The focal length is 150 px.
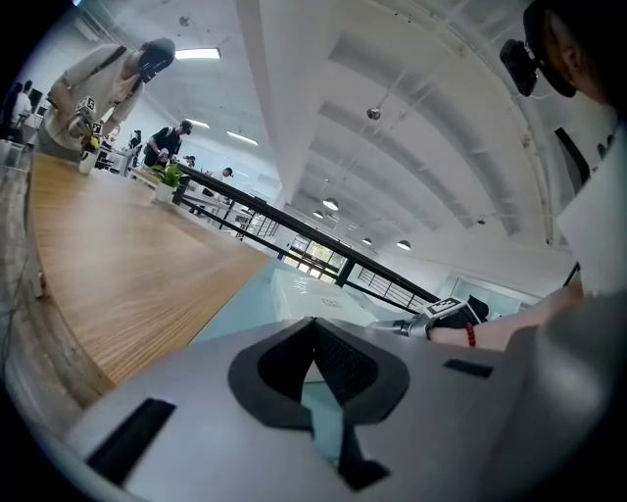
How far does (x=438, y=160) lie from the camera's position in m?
2.099

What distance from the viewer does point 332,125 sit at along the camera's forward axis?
2.692m

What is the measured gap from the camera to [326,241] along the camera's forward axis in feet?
2.897

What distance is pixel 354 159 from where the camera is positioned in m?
3.501

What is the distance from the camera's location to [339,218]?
674.1 centimetres

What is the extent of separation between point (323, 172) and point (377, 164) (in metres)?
1.917

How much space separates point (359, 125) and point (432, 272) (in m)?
5.016

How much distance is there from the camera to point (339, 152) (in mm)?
3495

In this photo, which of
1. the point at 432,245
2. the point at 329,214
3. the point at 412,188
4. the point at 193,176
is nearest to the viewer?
the point at 193,176

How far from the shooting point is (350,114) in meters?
2.226

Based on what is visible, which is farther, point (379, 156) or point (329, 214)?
point (329, 214)

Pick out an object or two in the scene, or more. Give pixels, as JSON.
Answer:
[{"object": "box", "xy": [305, 289]}]

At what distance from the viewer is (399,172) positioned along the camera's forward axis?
3.121 metres

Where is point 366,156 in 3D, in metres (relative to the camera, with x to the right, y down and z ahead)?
(1.345, -2.298, 3.186)

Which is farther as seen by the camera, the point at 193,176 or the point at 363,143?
the point at 363,143

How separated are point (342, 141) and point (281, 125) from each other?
1.990 m

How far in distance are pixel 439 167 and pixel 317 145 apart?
3006mm

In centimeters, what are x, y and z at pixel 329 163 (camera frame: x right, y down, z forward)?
(52.2, -259.1, 406.8)
